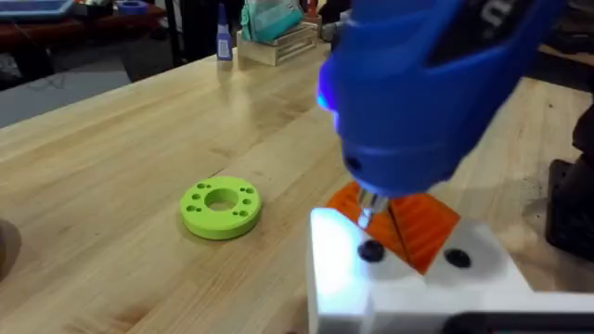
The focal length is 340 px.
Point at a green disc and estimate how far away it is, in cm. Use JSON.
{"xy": [221, 202], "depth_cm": 40.4}
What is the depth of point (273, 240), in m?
0.369
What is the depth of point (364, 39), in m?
0.099
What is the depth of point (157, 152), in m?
0.481
